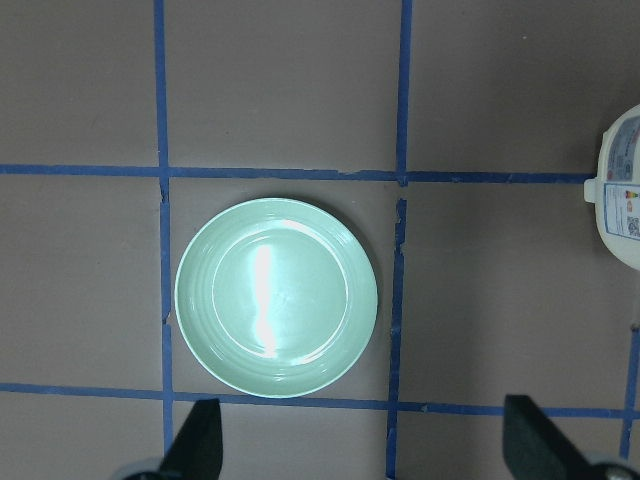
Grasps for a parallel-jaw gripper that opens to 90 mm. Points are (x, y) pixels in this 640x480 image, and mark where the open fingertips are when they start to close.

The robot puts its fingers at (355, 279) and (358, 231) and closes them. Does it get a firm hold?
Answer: No

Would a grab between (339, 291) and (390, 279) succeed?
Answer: Yes

